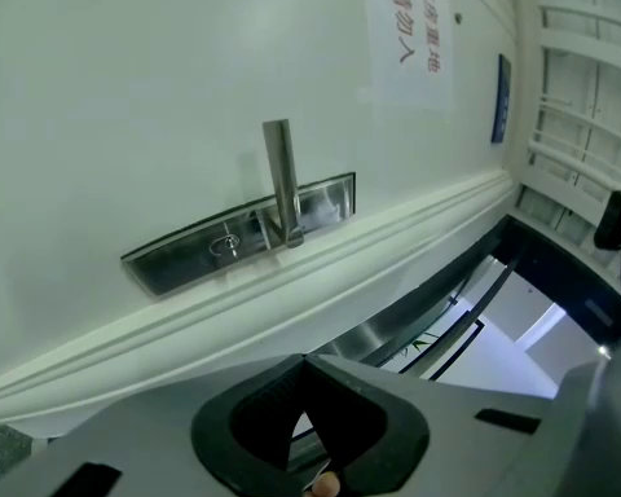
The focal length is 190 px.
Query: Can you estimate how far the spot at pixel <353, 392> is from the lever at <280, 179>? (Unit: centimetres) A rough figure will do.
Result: about 16cm
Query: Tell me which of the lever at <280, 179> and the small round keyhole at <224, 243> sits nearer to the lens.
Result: the lever
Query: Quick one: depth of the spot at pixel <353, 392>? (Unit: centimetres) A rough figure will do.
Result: about 7cm
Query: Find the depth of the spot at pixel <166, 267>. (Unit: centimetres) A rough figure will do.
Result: about 20cm
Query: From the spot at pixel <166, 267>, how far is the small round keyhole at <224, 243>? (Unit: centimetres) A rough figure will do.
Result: about 8cm
